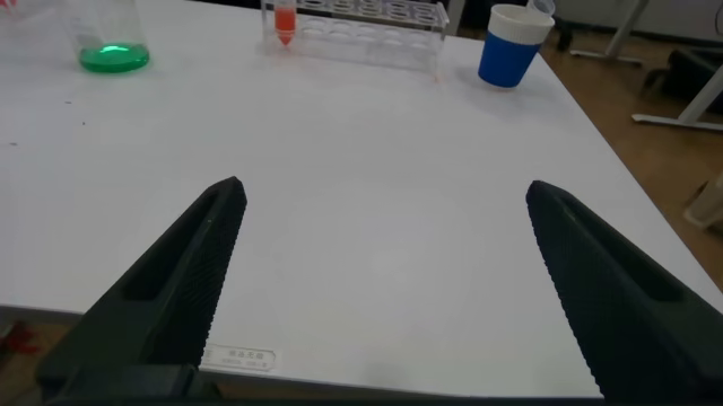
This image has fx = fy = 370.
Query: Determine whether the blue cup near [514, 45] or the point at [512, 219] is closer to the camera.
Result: point at [512, 219]
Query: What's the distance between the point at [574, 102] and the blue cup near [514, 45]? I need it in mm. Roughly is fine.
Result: 128
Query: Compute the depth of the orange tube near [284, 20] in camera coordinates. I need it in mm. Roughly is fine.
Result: 477
